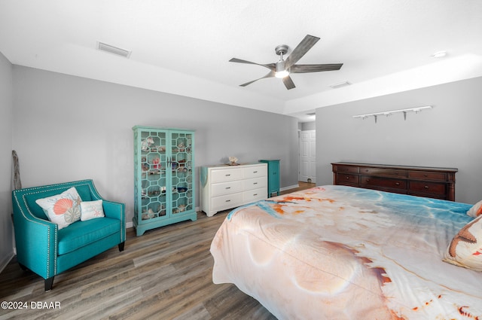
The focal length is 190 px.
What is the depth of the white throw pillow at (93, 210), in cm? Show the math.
Edges: (80, 210), (103, 210)
Physical size ≈ 29.5 cm
Size in the image = 103 − 80 = 23 px
Depth = focal length × physical size / size in the image = 190 × 29.5 / 23 = 243.7 cm
